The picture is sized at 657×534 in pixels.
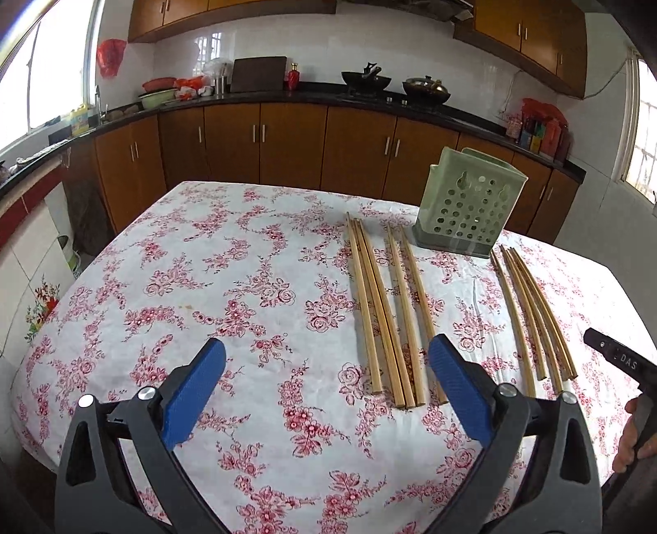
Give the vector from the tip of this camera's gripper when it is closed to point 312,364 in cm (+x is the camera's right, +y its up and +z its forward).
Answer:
(-1.2, -4.2, 5.8)

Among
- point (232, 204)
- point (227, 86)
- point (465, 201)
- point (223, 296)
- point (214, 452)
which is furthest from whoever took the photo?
point (227, 86)

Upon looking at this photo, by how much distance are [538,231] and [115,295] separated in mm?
2205

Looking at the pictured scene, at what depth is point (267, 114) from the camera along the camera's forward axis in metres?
1.19

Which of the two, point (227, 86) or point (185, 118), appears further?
point (227, 86)

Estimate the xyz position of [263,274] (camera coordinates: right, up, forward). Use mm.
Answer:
(-67, -8, 260)

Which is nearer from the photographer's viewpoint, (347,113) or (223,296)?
(223,296)

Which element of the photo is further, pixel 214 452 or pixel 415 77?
pixel 415 77

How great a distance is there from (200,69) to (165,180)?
0.99 m

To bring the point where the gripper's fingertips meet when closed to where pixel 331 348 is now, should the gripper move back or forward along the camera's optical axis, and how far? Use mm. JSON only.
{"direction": "forward", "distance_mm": 72}

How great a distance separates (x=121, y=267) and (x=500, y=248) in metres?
0.57

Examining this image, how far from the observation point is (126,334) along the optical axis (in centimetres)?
17.5

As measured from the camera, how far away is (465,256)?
33.1 cm

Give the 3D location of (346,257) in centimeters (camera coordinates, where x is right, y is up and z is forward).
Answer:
(2.2, 1.2, 29.9)

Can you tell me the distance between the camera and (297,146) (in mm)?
1306

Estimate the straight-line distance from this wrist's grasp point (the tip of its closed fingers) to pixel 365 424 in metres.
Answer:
0.08

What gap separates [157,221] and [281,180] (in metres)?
1.22

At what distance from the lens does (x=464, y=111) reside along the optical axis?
4.788ft

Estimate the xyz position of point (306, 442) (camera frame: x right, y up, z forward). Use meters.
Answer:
(-0.014, -0.117, 0.140)

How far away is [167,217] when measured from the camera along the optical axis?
1.056ft

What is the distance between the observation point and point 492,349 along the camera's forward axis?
0.21 metres

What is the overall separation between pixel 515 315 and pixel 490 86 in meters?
2.06

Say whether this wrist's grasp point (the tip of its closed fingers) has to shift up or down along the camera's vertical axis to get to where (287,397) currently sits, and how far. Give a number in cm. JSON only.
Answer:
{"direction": "down", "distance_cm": 5.9}

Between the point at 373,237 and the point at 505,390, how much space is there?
288mm

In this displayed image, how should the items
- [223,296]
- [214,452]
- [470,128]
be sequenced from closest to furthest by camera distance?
[214,452]
[223,296]
[470,128]

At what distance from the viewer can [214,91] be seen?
57.66 inches

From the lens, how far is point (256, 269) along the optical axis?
0.873 ft
